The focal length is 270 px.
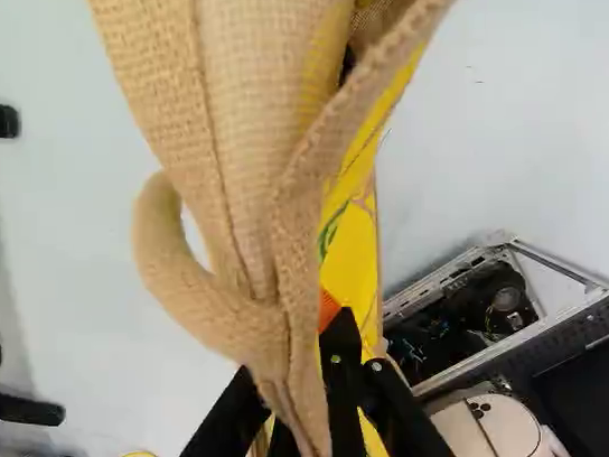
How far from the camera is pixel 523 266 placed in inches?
22.32

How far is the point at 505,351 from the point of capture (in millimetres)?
340

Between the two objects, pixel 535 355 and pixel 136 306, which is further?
pixel 136 306

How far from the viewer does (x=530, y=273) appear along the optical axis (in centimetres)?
59.4

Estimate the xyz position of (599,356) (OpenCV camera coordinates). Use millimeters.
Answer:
(383, 165, 305)

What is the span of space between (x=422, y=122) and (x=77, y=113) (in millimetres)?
743

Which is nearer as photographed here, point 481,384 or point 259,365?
point 259,365

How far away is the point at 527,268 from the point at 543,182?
7.89 inches

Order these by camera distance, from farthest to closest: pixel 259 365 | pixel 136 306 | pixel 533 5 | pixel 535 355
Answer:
pixel 136 306 → pixel 533 5 → pixel 535 355 → pixel 259 365

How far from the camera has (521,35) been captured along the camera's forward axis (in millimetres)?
537

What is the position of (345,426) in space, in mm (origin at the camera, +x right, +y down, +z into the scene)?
(15, 73, 91)

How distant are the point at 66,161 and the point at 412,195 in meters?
0.797

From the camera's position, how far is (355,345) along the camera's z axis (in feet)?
0.453

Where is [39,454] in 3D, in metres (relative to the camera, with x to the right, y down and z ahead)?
(-0.982, 0.831, 0.899)

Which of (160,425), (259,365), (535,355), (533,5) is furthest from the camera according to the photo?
(160,425)

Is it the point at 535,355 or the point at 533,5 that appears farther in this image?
the point at 533,5

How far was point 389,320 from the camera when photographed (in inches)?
23.45

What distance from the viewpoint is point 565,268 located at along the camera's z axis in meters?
0.395

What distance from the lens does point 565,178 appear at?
589 mm

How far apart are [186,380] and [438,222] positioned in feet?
2.773

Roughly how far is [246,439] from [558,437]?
41.2cm

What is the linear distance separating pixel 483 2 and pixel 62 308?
122.8cm

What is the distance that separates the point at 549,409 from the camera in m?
0.299
